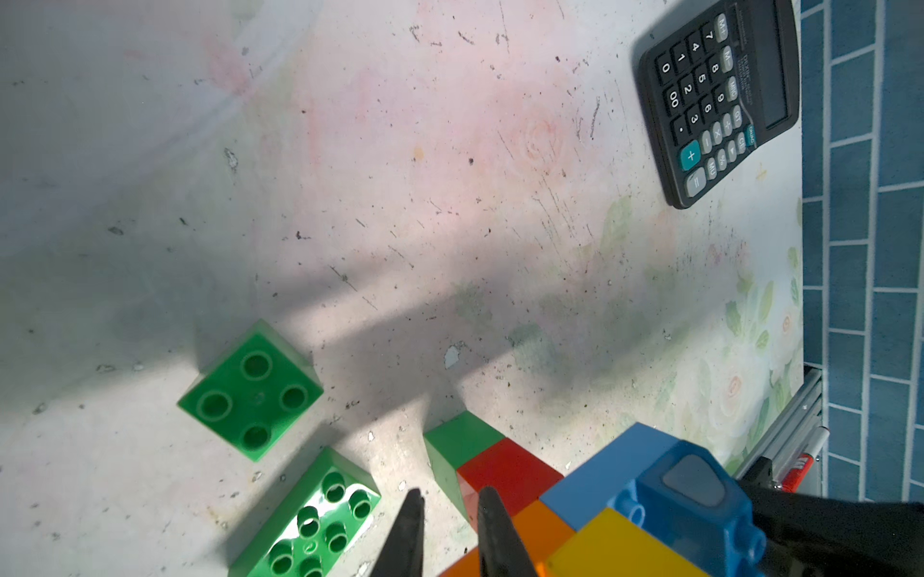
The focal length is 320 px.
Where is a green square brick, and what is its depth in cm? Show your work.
Position in the image: (258, 387)
Edges: (218, 359), (289, 427)
Apparent size = sqrt((289 - 218)^2 + (427 - 359)^2) = 98 px
True size: about 3.2 cm
Depth = focal length * true size / apparent size = 320 * 3.2 / 98 = 10.4 cm
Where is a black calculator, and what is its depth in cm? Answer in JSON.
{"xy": [720, 73], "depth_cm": 25.6}
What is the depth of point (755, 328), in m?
0.386
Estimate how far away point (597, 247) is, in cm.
24.2
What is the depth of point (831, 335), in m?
0.489
